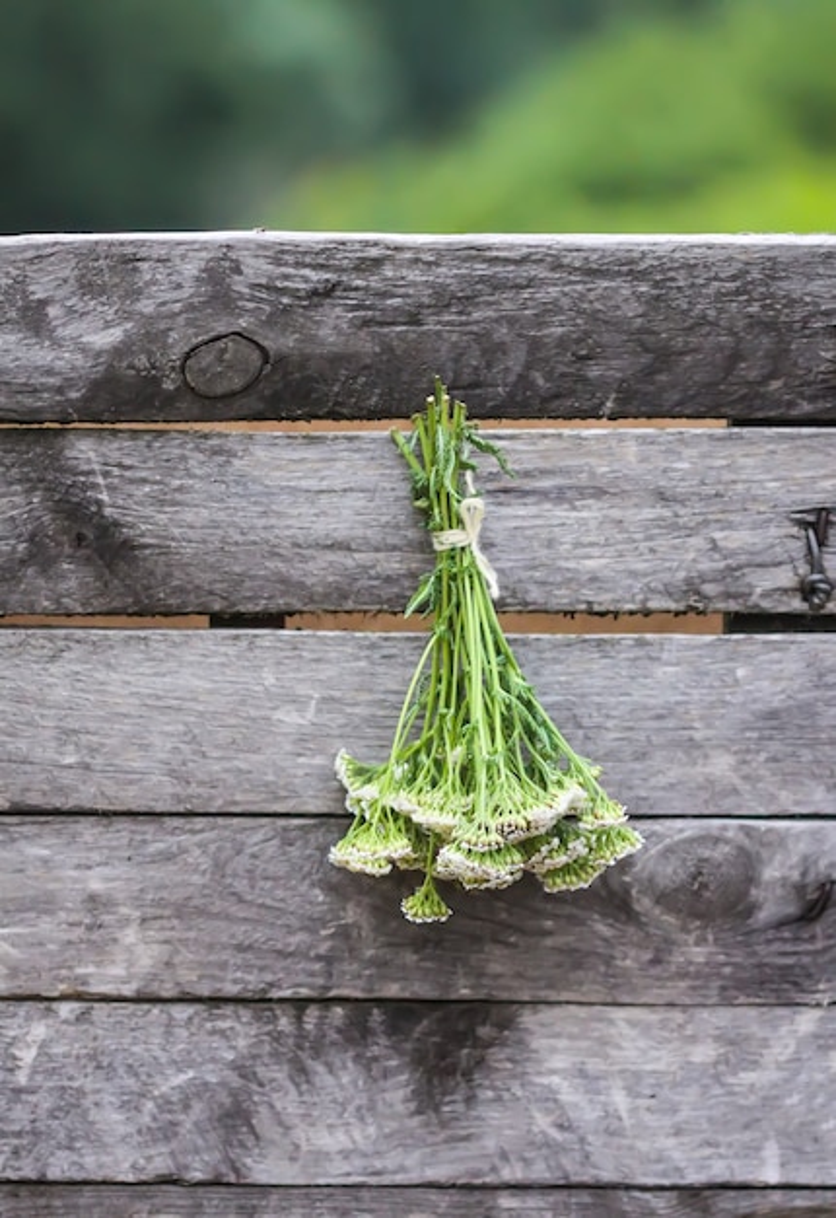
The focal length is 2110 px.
[request] If you measured the bundle of green herbs at 471,722 with a tape, what would you get along its longest side in centimetres? A rough figure will do. Number only.
[reply] 28
[request] Work out how far the bundle of green herbs at 471,722 is from the camera's viewpoint. Give it in centimetres. A rough figure will do. Number only.
[reply] 115
[request] Next: overall length of the white twine tie at 469,537. Give it in centimetres. A rough figure will do. Number only.
[reply] 7
[request] Distance, the white twine tie at 469,537 to the bundle of green herbs at 471,722 in centimetres? A rough figure will do. Number only.
[reply] 11
